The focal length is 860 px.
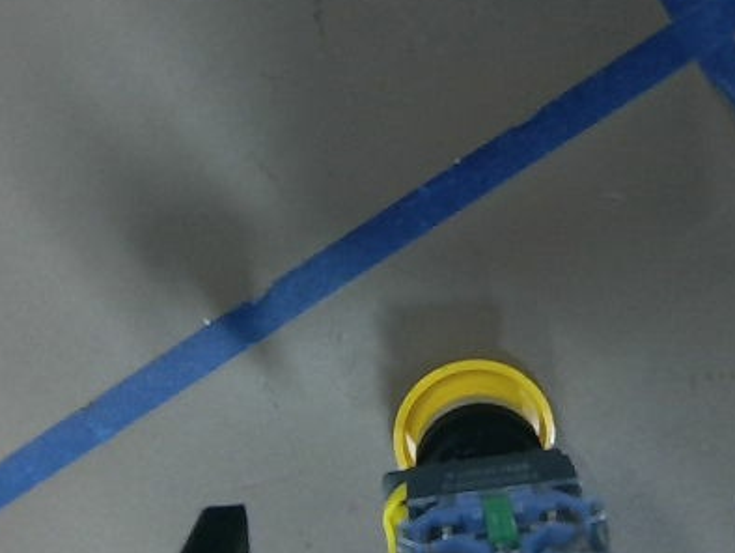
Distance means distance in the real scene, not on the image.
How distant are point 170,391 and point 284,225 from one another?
49 millimetres

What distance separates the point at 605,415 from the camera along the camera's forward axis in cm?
21.4

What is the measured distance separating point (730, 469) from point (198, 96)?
0.159 m

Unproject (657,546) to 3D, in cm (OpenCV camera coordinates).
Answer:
(7.5, 6.9, 22.4)

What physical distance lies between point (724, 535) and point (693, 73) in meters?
0.119

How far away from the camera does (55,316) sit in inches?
8.22

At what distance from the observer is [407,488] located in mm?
167

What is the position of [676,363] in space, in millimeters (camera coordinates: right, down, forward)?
(76, 21, 210)

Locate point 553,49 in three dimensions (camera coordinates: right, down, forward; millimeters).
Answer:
(42, -51, 190)

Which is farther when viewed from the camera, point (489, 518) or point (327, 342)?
point (327, 342)

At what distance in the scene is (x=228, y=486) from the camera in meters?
0.220

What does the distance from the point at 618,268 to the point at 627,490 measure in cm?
5.9

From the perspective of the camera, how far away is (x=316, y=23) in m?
0.189

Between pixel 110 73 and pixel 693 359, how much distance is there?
152 mm

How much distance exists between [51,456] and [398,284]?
0.094m

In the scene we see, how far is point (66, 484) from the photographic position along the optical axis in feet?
0.723

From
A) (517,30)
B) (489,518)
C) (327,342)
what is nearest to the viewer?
(489,518)

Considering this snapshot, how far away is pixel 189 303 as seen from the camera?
207 millimetres

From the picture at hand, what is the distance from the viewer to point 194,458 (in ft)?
0.716

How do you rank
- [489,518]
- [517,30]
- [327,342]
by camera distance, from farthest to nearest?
[327,342], [517,30], [489,518]

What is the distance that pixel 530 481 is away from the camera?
16.0 centimetres

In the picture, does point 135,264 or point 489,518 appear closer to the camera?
point 489,518
